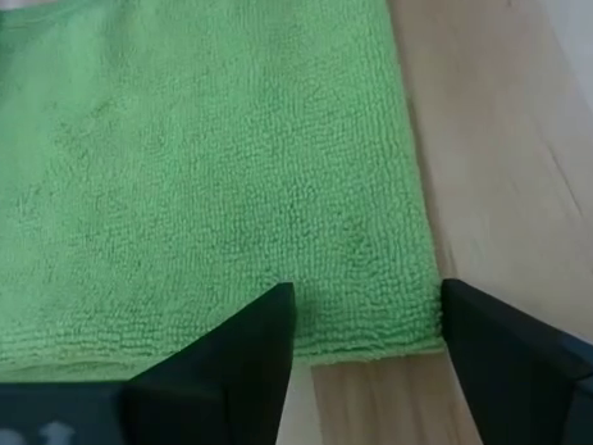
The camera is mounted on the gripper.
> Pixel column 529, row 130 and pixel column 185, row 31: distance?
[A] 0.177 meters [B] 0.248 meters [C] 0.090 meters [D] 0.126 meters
D
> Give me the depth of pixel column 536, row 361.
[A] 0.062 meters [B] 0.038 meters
A
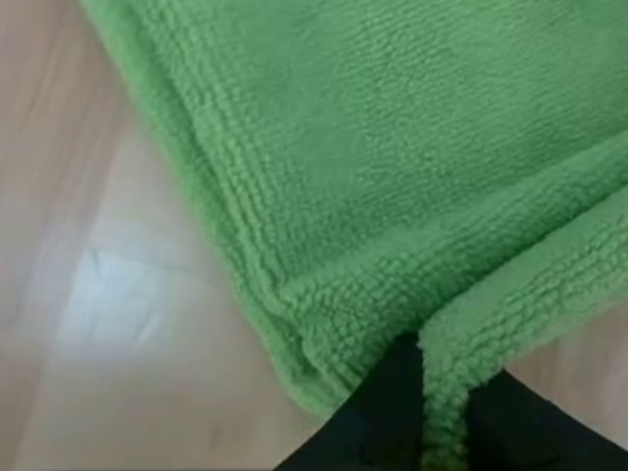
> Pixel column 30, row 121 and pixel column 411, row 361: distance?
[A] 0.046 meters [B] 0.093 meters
B
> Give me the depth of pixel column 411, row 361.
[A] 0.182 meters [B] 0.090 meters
B
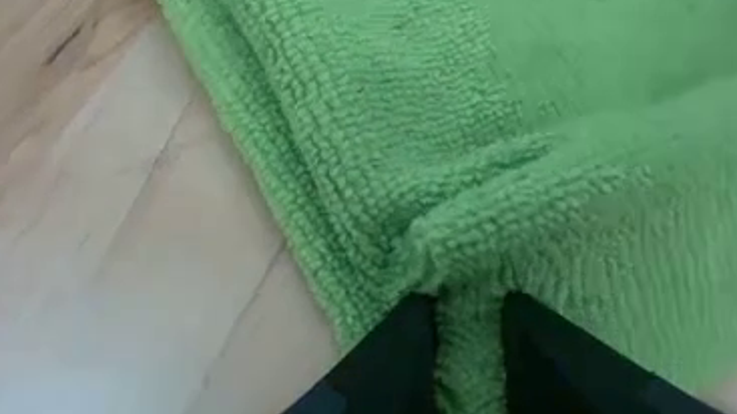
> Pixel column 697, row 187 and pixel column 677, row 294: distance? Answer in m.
0.020 meters
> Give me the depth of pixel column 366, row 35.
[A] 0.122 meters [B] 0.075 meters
A
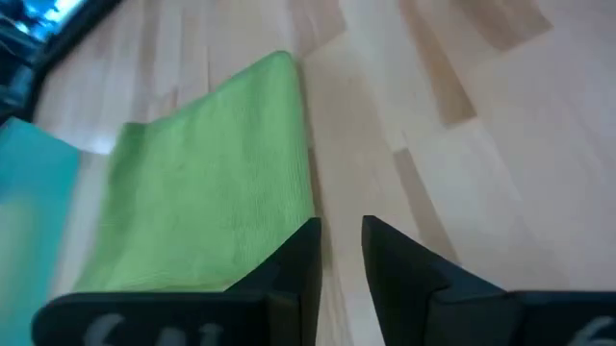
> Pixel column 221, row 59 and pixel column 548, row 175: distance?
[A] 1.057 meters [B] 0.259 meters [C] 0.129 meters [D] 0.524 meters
B
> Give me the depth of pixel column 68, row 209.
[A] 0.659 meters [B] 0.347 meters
B
